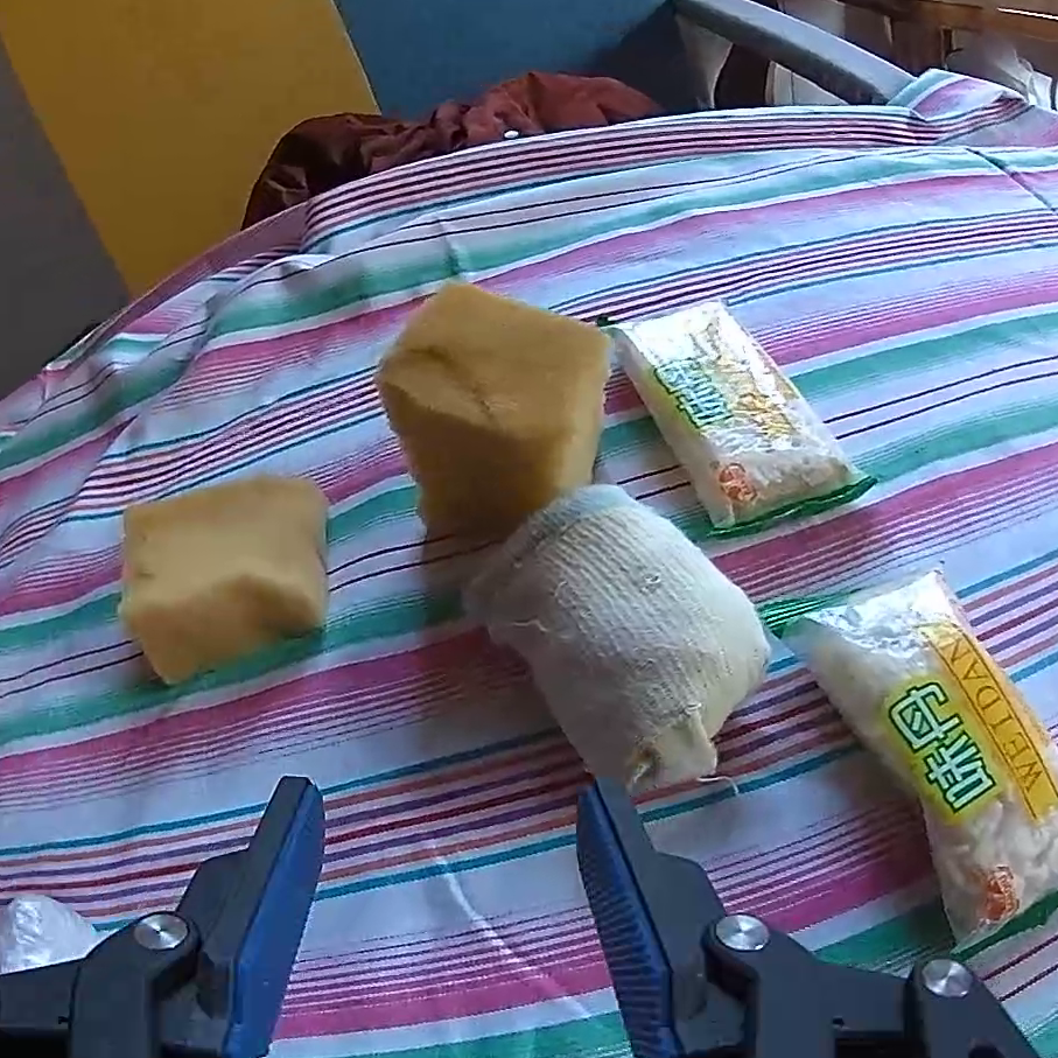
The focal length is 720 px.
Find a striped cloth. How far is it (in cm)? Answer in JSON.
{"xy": [1024, 400], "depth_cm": 19.7}
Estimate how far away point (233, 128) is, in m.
0.67
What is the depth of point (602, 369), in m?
0.18
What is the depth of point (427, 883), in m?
0.18
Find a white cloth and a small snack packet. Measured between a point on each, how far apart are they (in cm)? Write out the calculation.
White cloth: pixel (642, 649), depth: about 15.6 cm
Small snack packet: pixel (902, 664), depth: about 15.0 cm
Difference across the image: about 6.8 cm
Depth difference = 15.6 - 15.0 = 0.6 cm
Distance = sqrt(difference across the image^2 + depth difference^2) = sqrt(6.8^2 + 0.6^2) = 6.8 cm
